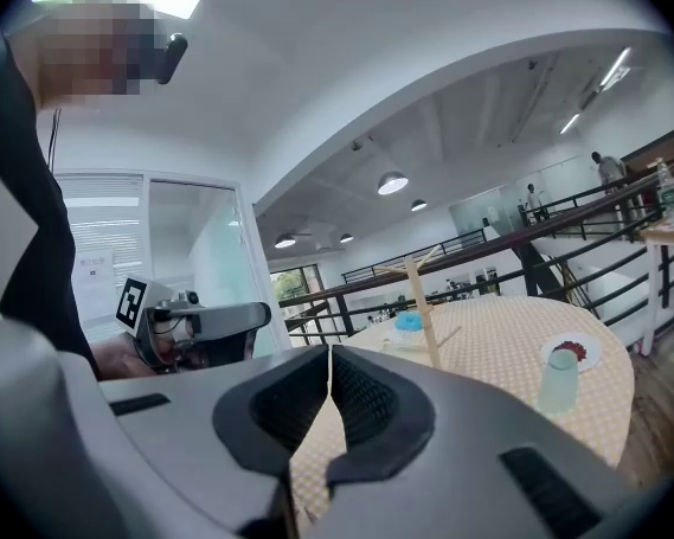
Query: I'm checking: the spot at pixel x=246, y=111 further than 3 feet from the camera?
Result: Yes
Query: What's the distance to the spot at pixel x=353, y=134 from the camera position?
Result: It's roughly 4.1 feet from the lens.
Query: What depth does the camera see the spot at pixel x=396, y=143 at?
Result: Depth: 12.0 feet.
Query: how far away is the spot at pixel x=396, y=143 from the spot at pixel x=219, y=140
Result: I get 12.5 feet.
